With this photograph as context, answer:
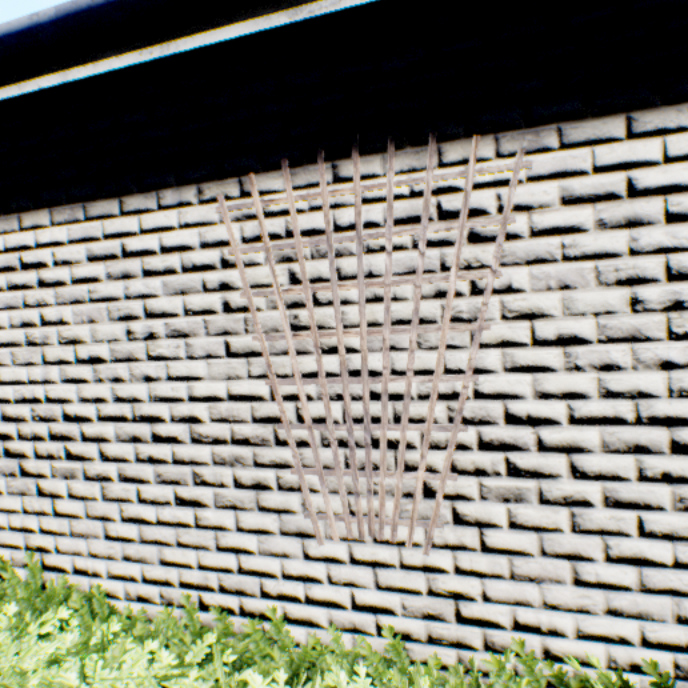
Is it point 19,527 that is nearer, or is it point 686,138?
point 686,138

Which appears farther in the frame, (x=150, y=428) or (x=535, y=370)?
(x=150, y=428)

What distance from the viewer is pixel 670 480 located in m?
1.62

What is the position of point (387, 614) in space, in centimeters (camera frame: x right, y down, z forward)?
(21, 132, 202)

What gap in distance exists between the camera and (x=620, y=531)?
1.68 metres

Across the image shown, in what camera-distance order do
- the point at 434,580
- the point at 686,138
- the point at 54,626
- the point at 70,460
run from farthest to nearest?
the point at 70,460, the point at 54,626, the point at 434,580, the point at 686,138

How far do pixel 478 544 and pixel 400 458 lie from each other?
1.72 ft

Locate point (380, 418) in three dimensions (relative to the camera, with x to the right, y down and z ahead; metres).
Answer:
(0.18, 0.36, 2.03)

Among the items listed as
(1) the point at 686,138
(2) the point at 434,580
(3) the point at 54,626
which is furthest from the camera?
(3) the point at 54,626

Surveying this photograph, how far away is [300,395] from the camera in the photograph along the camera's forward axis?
84.3 inches

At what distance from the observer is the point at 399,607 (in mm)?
1999

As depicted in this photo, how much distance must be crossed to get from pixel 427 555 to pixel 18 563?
266 centimetres

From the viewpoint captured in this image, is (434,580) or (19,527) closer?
(434,580)

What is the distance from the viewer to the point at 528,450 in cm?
181

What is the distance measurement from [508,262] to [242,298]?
4.34 feet

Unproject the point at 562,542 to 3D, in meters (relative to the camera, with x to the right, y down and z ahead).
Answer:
(0.95, 0.87, 1.76)

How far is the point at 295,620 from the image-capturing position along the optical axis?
2183mm

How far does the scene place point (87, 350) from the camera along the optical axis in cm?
264

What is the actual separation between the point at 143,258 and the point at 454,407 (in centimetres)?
188

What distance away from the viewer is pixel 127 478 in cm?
254

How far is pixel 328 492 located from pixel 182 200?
5.69 feet

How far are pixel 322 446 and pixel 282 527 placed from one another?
0.49 m

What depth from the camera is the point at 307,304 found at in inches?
83.9
